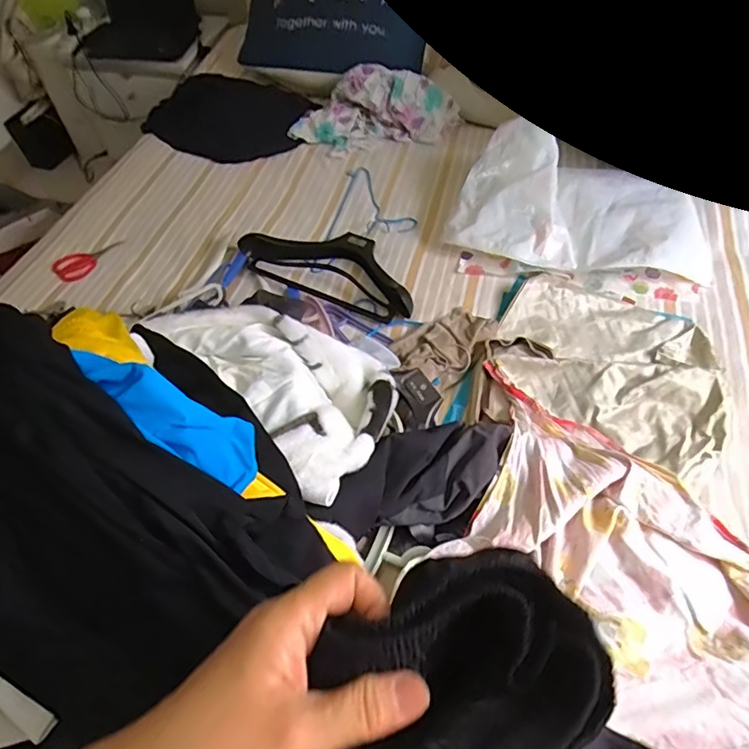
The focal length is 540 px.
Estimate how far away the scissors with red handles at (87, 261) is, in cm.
126.7
